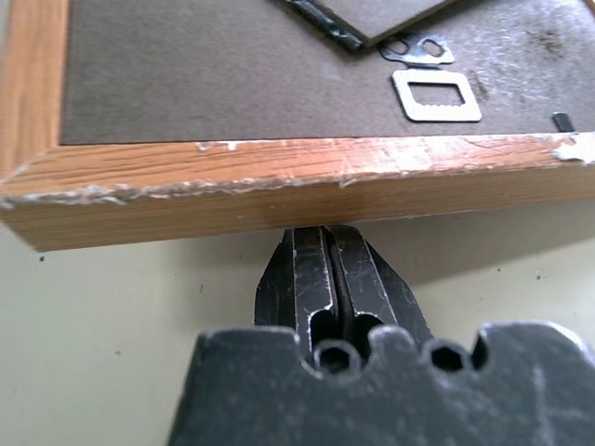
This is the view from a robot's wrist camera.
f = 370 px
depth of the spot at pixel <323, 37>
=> 9.4 centimetres.
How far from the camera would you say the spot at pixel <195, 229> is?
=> 7.7 centimetres.
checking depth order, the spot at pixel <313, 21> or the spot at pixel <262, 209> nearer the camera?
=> The spot at pixel <262, 209>.
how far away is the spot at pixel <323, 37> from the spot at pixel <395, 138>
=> 3.7 centimetres.
